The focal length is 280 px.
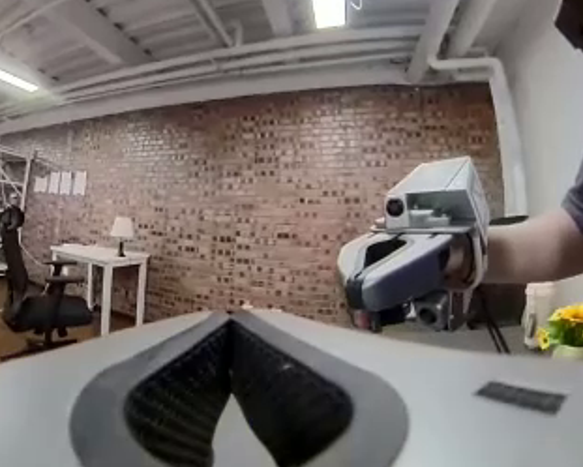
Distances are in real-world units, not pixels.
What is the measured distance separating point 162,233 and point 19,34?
8.968ft

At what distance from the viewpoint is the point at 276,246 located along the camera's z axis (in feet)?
8.016

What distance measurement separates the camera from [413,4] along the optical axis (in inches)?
73.94

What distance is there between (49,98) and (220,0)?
2.601 metres

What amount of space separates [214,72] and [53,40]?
194.1cm

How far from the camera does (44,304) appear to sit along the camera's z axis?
1404 mm

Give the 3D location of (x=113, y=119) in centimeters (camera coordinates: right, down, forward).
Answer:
(-208.2, -129.9, 269.6)

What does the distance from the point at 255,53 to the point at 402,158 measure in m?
1.508

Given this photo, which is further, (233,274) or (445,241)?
(233,274)

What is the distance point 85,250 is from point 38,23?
2.390 m

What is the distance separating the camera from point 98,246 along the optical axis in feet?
8.566

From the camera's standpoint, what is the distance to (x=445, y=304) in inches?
9.09

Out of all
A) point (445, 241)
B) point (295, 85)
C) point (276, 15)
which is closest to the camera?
point (445, 241)

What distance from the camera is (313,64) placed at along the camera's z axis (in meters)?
2.153

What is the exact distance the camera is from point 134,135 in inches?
104.31

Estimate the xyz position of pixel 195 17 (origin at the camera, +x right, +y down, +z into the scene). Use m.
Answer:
(-0.791, -1.915, 1.941)

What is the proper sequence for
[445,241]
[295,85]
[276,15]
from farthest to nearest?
[295,85] > [276,15] > [445,241]

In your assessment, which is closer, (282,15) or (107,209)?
(282,15)

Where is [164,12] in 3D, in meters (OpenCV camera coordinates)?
(-1.054, -1.917, 1.796)

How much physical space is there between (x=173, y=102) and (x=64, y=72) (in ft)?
5.971

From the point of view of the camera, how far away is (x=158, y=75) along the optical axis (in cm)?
219.4

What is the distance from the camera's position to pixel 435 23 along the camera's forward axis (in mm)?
1476

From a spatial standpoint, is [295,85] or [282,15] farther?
[295,85]
